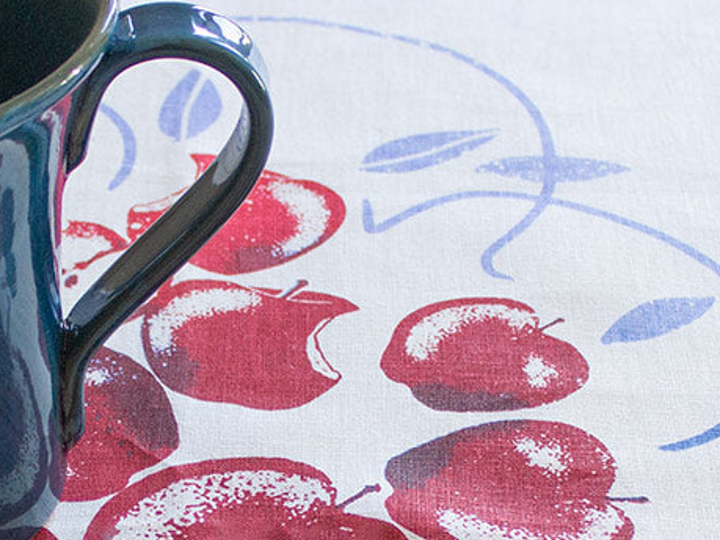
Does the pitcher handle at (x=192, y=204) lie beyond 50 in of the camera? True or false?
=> False
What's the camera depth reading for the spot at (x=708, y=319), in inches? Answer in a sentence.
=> Looking through the camera, the spot at (x=708, y=319) is about 26.9 in away.
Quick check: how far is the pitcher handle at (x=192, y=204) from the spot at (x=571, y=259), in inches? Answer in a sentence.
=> The segment joining the pitcher handle at (x=192, y=204) and the spot at (x=571, y=259) has a length of 6.2 in.
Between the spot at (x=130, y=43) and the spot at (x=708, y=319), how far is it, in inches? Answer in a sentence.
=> The straight-line distance between the spot at (x=708, y=319) and the spot at (x=130, y=43) is 8.5 in.
